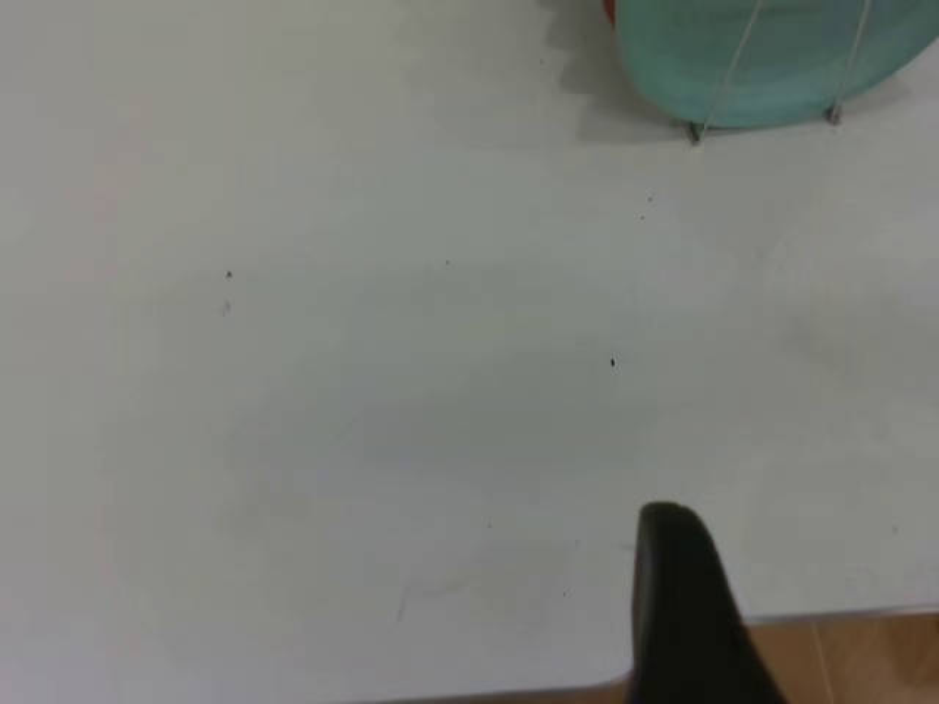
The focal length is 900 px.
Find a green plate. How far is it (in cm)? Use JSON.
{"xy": [763, 59], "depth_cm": 49.2}
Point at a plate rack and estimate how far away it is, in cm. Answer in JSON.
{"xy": [694, 132], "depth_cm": 53.4}
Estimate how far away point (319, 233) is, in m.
0.51
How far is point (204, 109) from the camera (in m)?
0.56
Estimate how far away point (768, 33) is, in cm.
47.8
